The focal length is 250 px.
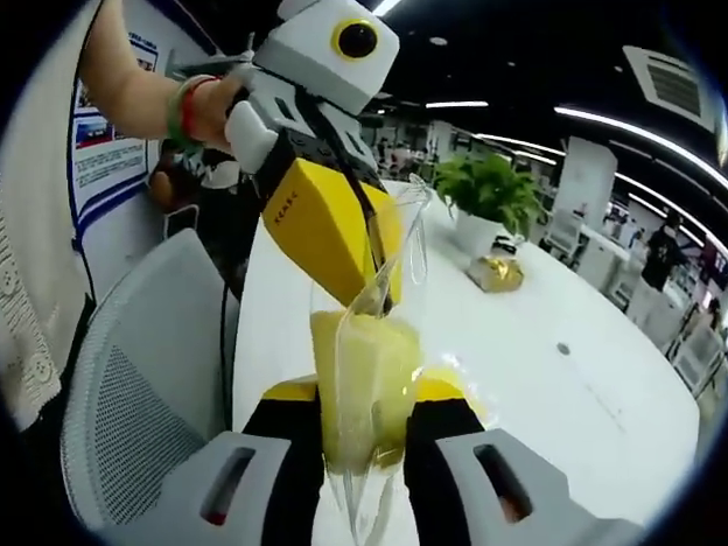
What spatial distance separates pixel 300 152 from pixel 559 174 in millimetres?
5492

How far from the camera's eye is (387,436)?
0.230 feet

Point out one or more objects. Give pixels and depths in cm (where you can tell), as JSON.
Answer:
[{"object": "clear plastic bag", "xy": [401, 244]}, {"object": "grey mesh chair", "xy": [128, 389]}, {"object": "potted plant", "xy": [490, 191], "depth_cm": 59.8}, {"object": "pale yellow silicone block", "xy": [359, 384], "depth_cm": 6.9}, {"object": "gold packet", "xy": [496, 273], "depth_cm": 53.0}]

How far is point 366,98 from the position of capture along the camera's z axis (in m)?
0.130

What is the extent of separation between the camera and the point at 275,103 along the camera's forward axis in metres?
0.086

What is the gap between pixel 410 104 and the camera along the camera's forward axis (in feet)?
15.091

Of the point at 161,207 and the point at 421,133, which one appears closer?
the point at 161,207

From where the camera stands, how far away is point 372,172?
11.9 centimetres

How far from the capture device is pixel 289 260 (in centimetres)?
56.1

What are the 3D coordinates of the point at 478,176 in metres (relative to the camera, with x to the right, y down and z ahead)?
(0.327, -0.273, 0.609)

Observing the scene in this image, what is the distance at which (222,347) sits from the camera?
0.306 metres

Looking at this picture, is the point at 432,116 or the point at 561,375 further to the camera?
the point at 432,116

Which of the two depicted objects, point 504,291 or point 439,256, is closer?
point 504,291

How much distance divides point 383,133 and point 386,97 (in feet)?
2.984

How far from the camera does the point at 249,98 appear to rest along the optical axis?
0.257 feet

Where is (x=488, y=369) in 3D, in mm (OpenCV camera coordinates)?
(202, 157, 343)

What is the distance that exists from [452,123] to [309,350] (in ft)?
19.696

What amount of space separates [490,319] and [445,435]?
1.537ft
